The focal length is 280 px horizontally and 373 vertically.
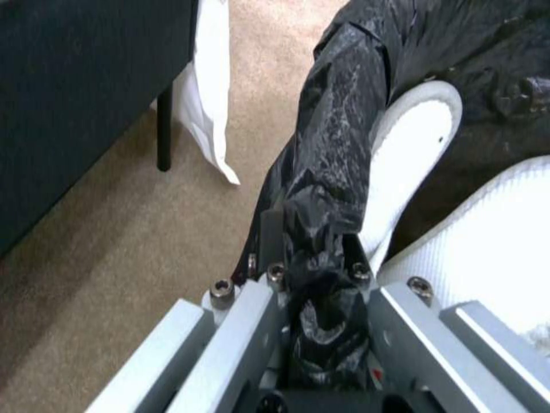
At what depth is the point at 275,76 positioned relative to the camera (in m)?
0.78

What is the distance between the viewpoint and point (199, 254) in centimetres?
50.6

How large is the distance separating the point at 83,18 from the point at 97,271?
31.5 cm

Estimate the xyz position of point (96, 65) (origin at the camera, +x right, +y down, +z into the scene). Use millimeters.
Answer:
(-163, -96, 254)

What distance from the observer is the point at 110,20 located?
249 mm

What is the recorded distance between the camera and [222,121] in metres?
0.52

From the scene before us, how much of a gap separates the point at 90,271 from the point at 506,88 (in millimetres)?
520

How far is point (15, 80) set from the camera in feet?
0.63

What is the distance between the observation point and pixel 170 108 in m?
0.47

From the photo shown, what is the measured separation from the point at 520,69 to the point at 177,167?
526 millimetres

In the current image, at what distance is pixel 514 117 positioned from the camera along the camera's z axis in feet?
0.56

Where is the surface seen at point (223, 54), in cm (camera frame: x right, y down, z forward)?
(-8.1, -18.0, 44.7)

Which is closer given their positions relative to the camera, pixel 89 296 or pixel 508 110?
pixel 508 110

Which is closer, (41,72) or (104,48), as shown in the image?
(41,72)

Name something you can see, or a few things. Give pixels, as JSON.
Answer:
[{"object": "black liner", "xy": [326, 229]}]

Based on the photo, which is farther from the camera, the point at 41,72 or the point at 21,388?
the point at 21,388

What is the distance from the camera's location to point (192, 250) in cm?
50.5

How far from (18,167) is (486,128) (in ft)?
1.14
